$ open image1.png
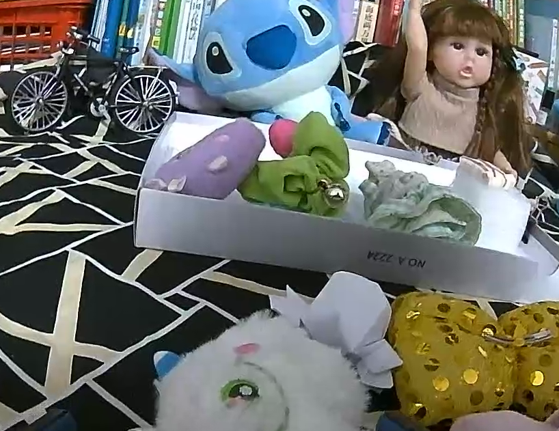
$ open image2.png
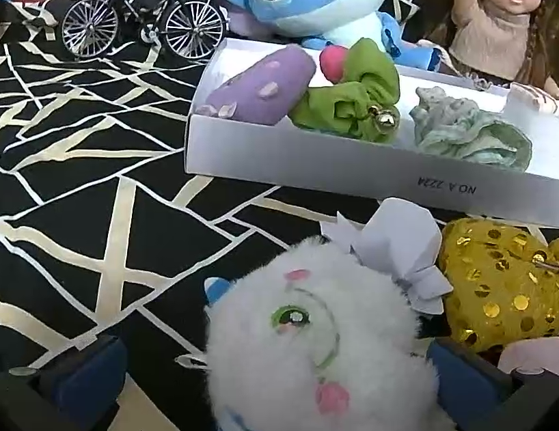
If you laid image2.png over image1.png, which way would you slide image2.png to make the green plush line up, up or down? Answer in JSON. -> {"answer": "down"}
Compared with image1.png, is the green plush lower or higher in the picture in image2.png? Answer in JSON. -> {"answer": "higher"}
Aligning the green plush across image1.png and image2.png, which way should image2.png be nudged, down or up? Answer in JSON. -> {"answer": "down"}
